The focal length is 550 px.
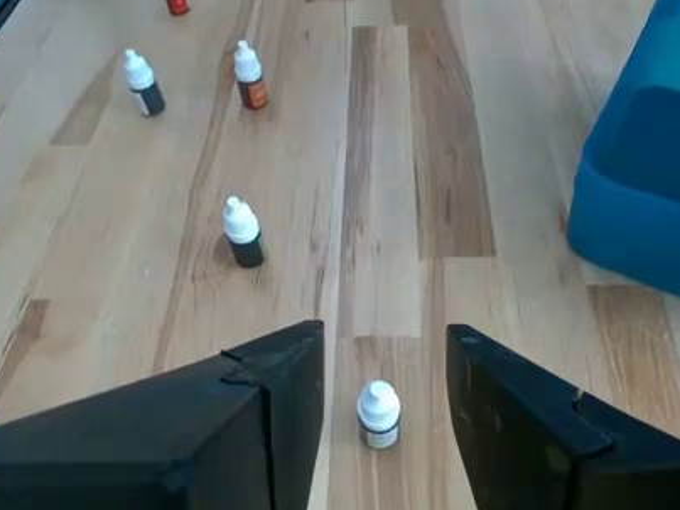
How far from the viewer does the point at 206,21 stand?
1.517 feet

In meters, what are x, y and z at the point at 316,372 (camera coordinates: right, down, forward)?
(-0.004, 0.019, 0.090)

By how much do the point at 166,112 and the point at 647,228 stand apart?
317mm

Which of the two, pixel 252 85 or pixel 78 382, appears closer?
pixel 78 382

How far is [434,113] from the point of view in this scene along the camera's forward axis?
37.4 cm

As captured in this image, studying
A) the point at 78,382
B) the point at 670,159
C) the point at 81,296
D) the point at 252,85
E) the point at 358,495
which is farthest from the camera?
the point at 252,85

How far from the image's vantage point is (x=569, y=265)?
296 millimetres

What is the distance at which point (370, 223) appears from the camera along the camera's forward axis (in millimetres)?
322

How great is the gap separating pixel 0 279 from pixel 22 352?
0.184 ft

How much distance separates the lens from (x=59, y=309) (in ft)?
0.989

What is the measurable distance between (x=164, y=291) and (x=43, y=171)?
5.64 inches

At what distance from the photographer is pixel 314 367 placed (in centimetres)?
9.1

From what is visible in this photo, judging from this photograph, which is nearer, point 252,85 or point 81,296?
point 81,296

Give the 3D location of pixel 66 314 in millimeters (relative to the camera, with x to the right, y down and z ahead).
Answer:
(-150, 33, 300)

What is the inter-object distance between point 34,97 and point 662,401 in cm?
45.8

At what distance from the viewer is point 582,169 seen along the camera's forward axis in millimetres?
245

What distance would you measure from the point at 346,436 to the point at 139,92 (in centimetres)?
27.3

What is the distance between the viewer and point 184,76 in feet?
1.377

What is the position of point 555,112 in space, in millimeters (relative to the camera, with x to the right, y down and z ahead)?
(145, -96, 368)

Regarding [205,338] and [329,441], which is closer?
[329,441]

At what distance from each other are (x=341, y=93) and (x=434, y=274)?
16.7cm

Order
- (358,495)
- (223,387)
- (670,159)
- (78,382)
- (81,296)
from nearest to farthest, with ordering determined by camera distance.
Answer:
(223,387), (358,495), (78,382), (81,296), (670,159)

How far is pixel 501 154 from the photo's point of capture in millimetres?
348
